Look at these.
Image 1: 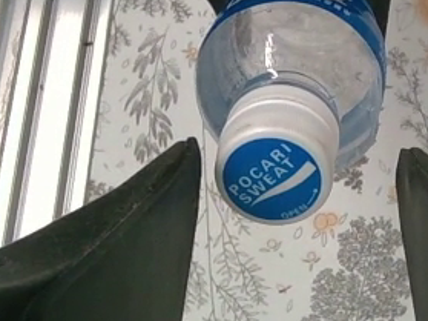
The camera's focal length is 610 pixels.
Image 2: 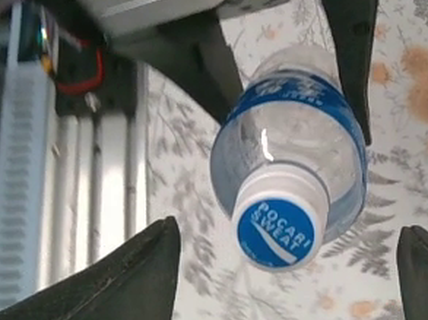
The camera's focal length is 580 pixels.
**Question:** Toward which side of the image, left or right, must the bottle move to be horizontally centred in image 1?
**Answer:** left

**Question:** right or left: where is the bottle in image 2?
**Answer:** right

